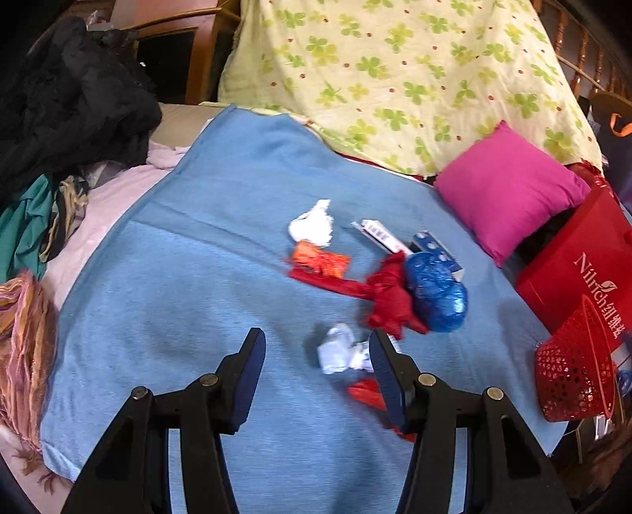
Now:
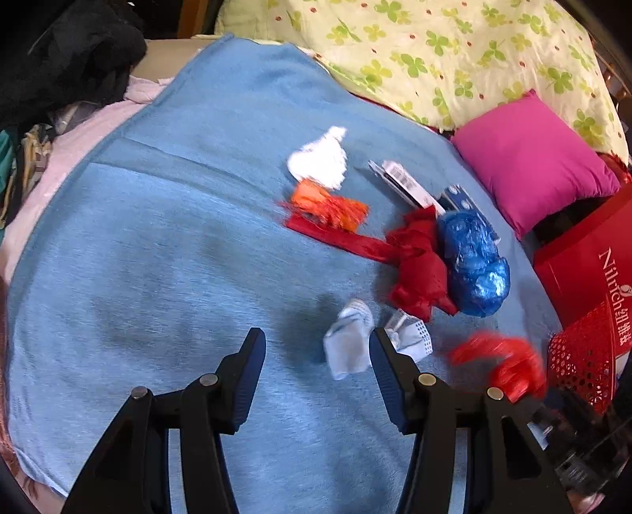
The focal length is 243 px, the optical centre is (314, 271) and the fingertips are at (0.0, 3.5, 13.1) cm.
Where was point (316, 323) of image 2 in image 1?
[312, 342]
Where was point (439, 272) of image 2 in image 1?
[404, 300]
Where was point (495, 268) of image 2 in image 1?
[451, 291]
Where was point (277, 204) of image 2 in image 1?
[282, 260]
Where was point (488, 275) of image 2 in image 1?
[445, 297]
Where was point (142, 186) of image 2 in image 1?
[178, 244]
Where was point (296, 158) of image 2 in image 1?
[294, 225]
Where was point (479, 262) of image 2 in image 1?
[436, 288]
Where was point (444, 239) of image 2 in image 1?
[407, 275]
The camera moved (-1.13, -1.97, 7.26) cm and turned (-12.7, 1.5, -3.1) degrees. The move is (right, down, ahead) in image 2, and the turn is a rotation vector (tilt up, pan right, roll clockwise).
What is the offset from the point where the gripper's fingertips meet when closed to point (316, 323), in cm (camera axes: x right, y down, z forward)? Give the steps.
In image 1: (312, 342)
Lens distortion: small
Without the rotation = (312, 342) rotated by (12.7, -1.5, 3.1) degrees = (304, 286)
Shift in y = 286 - 323 = -37 px
Pixels from centre = 286 - 271 = 15 px
Depth = (focal length × move down - pixels from centre × move ahead) / shift = (243 × (-1.97) - 15 × 7.26) / (-37) = (-478.71 - 108.9) / (-37) = -587.61 / (-37) = 15.9 cm
Right of the camera = (x - centre x) × depth / focal length = (316 - 314) × 15.9 / 243 = 0.1 cm
Down from the camera = (y - centre y) × depth / focal length = (323 - 271) × 15.9 / 243 = 3.4 cm
Offset = (right, down, depth) - fingertips = (0.1, 3.4, 15.9) - (0.0, 3.5, 13.1) = (0.1, -0.1, 2.8) cm
If I closed now, would that point be between the fingertips? no
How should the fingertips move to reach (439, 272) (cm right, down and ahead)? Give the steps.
In image 1: (404, 300)
Lens distortion: too large to triangulate
Depth ≈ 17.3 cm
Right of the camera ≈ 9.8 cm
Down from the camera ≈ 0.1 cm
Offset = (right, down, depth) - fingertips = (9.8, 0.1, 17.3) - (0.0, 3.5, 13.1) = (9.8, -3.4, 4.2) cm
If I closed now, would that point be between the fingertips? no
